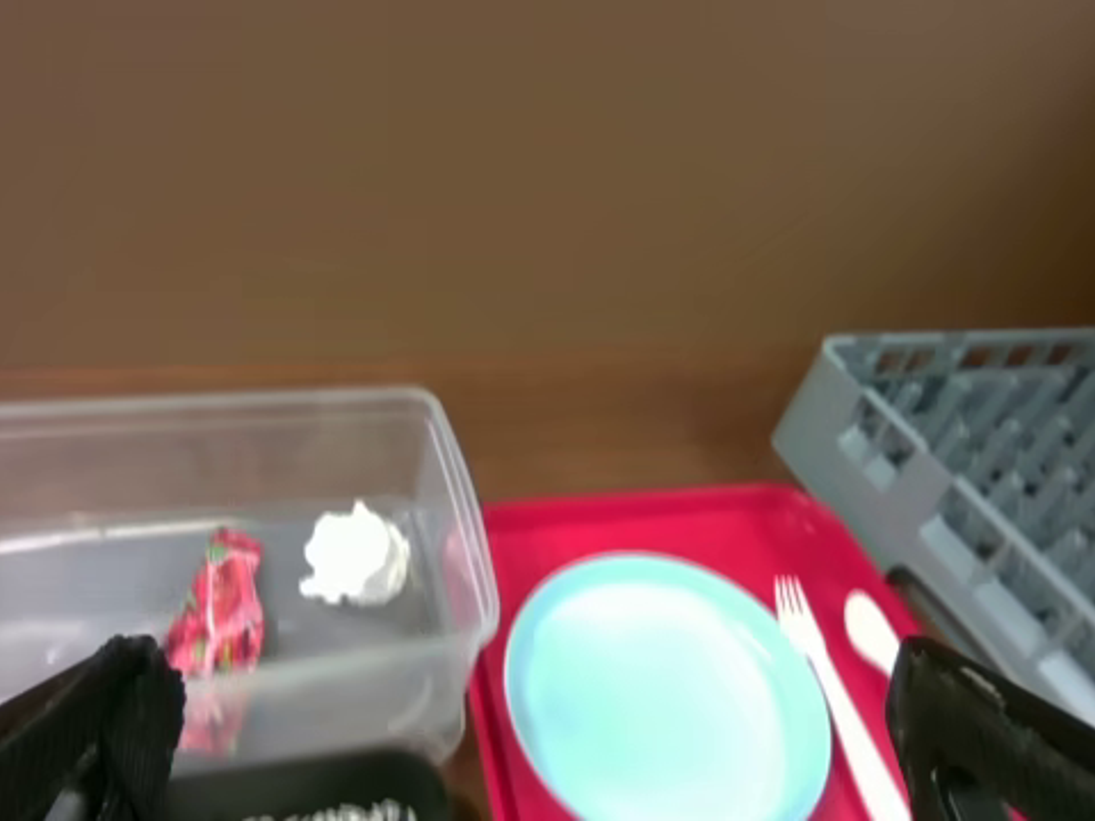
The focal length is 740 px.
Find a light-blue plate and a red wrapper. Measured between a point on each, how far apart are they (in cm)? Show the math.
Light-blue plate: at (667, 708), depth ≈ 41.9 cm
Red wrapper: at (217, 635), depth ≈ 40.0 cm
Gap across the image ≈ 25.1 cm
Depth gap = 41.9 - 40.0 = 1.9 cm
Distance = √(gap across the image² + depth gap²) = √(25.1² + 1.9²) = 25.2 cm
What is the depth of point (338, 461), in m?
0.47
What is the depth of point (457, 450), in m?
0.41
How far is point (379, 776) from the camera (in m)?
0.34
